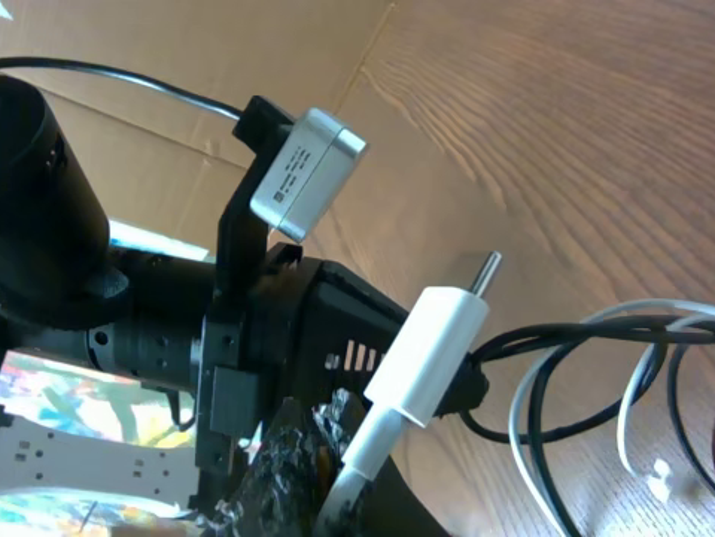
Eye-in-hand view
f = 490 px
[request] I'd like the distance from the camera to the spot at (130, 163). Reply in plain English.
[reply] The camera is 86.3 cm from the spot at (130, 163).
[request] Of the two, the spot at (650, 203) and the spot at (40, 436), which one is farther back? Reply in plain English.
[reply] Farther: the spot at (40, 436)
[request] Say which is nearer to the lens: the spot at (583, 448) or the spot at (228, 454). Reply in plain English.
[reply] It looks like the spot at (228, 454) is nearer.
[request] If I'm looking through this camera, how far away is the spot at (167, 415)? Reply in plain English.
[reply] 128.2 cm from the camera.
